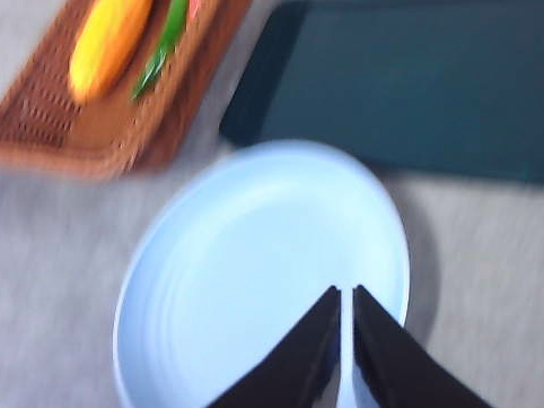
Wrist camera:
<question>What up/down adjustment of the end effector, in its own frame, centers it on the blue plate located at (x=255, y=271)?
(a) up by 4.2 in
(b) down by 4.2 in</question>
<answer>(b) down by 4.2 in</answer>
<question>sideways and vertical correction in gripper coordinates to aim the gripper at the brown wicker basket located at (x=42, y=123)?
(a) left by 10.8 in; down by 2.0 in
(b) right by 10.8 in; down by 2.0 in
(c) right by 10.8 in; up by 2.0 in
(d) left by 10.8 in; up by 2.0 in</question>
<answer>(a) left by 10.8 in; down by 2.0 in</answer>
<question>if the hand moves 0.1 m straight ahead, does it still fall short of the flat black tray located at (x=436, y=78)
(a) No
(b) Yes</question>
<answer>(b) Yes</answer>
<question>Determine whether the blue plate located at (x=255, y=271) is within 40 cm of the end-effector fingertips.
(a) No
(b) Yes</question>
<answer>(b) Yes</answer>
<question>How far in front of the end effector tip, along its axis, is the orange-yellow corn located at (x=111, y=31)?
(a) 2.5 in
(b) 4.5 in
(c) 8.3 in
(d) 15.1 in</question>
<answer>(d) 15.1 in</answer>
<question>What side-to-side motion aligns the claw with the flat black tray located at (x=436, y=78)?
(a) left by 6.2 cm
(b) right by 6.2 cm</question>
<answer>(b) right by 6.2 cm</answer>
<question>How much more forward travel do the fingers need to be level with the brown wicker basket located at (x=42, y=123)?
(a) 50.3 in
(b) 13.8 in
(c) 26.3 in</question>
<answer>(b) 13.8 in</answer>
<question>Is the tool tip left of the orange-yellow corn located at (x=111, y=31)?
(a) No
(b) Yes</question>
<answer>(a) No</answer>
